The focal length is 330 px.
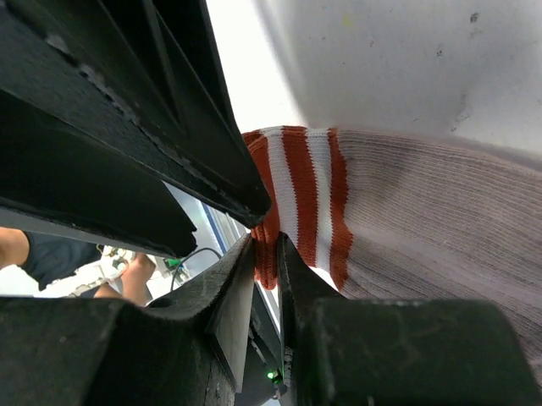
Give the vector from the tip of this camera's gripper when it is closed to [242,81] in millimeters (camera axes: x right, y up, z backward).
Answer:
(-12, 79, -19)

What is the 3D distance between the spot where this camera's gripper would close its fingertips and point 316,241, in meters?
0.023

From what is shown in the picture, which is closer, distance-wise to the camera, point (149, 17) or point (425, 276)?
point (149, 17)

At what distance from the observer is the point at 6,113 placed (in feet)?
0.275

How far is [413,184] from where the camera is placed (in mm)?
96

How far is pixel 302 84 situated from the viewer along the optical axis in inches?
5.00

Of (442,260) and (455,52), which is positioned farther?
(442,260)

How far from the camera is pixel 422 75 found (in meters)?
0.084

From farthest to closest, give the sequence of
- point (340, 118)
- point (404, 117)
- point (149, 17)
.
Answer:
1. point (340, 118)
2. point (404, 117)
3. point (149, 17)

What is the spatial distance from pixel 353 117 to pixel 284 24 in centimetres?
4.5

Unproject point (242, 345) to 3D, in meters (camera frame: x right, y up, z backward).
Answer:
(-0.011, -0.046, -0.106)

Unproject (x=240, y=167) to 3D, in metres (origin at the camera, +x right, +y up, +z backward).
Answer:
(-0.010, 0.009, -0.091)

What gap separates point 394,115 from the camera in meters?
0.096

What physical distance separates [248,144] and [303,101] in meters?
0.028

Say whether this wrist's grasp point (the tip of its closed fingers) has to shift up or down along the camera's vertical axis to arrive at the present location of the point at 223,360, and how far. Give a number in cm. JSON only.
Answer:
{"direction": "down", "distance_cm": 1.8}

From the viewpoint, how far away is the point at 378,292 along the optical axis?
131 mm

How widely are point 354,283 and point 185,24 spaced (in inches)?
4.45

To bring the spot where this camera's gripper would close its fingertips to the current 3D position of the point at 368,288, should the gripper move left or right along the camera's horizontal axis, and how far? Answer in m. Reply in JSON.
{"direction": "right", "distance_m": 0.042}

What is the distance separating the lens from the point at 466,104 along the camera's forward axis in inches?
3.03

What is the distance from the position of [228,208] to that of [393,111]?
0.180ft

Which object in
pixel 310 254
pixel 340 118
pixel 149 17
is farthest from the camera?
pixel 310 254

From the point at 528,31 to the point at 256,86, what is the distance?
11.4 cm

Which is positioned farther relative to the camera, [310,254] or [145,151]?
[310,254]

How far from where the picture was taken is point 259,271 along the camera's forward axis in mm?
146

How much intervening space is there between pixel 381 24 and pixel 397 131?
0.029m

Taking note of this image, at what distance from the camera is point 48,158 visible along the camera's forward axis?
3.47 inches

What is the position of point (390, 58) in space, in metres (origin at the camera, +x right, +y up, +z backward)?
(0.031, 0.039, -0.089)
